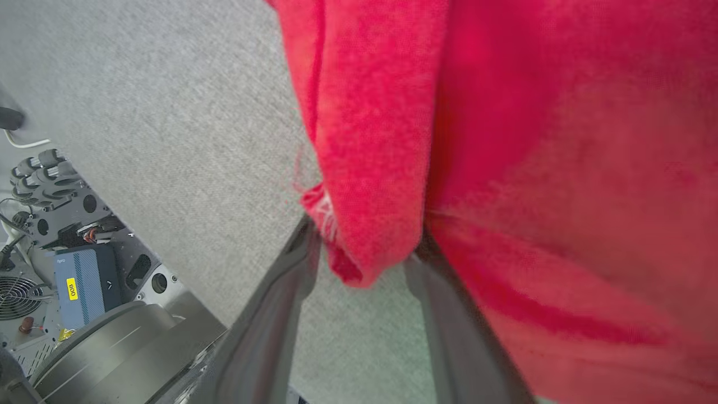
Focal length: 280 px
Query: How far away from the viewer does the surface at (164, 283) sit, in centimeters? No need to be exact. Write numbers in words.
Result: Twenty-three centimetres.
Query: In this picture, how far from the camera is the surface at (122, 269), in centimeters? No need to be exact. Write numbers in words.
Result: Twenty-three centimetres.
Query: What's the distance to the surface at (238, 163) from the camera position, in centimeters? No need to be exact. Write numbers in words.
Result: Eleven centimetres.
